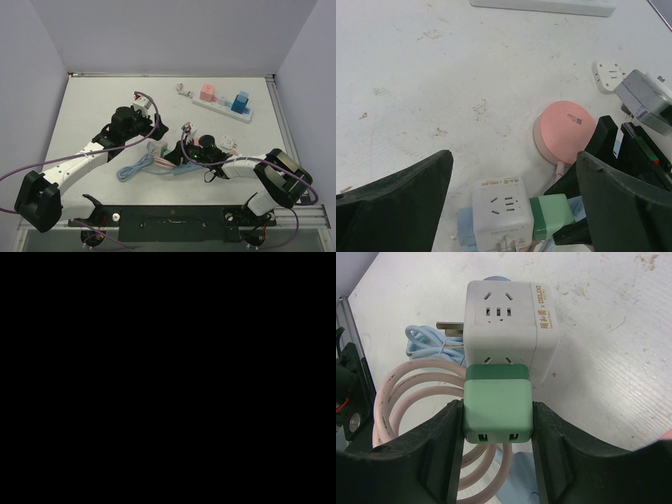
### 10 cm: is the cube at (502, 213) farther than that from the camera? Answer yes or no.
yes

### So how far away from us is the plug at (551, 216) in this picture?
23.0 cm

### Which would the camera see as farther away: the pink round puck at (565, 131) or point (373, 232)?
the pink round puck at (565, 131)

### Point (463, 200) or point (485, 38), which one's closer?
point (463, 200)

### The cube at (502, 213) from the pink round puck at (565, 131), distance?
17.0 cm

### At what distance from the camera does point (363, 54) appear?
33.1 cm

